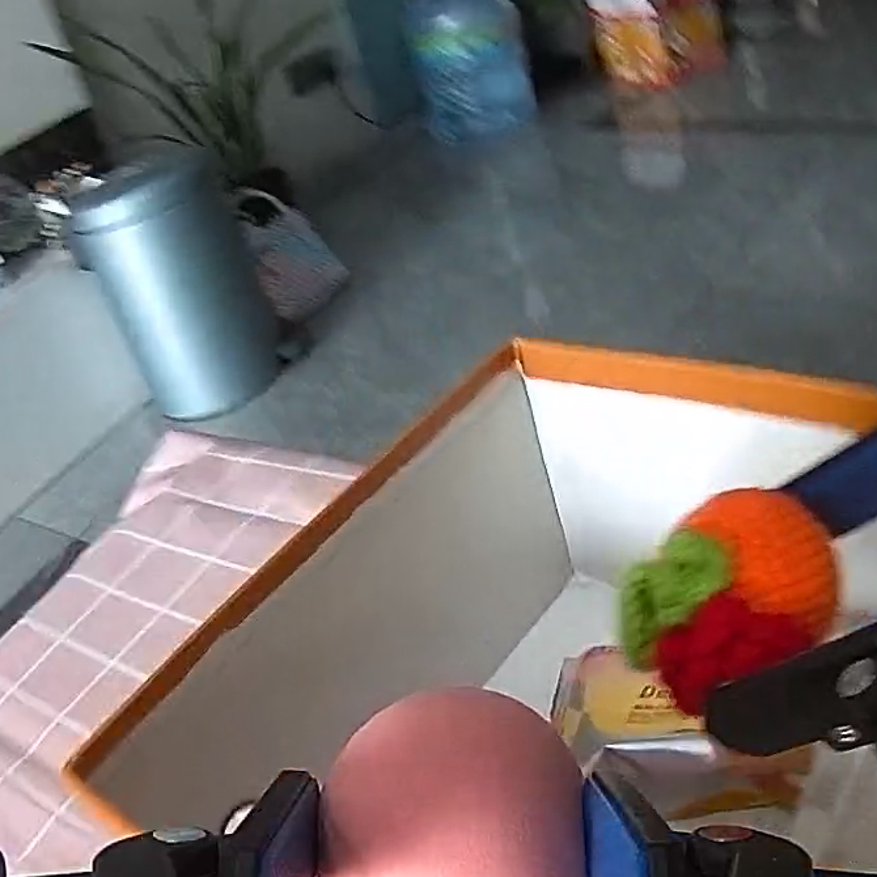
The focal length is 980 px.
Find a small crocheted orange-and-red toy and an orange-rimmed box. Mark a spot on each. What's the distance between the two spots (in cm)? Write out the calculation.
Small crocheted orange-and-red toy: pixel (744, 589), depth ≈ 18.5 cm
Orange-rimmed box: pixel (474, 554), depth ≈ 33.2 cm
Offset in the image plane ≈ 5.1 cm
Depth offset = 33.2 - 18.5 = 14.7 cm
Total distance = √(offset in the image plane² + depth offset²) = √(5.1² + 14.7²) = 15.6 cm
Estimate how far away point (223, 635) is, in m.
0.25
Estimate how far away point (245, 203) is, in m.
1.63
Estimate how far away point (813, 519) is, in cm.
19.7
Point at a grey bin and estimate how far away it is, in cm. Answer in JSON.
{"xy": [155, 229], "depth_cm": 131.7}
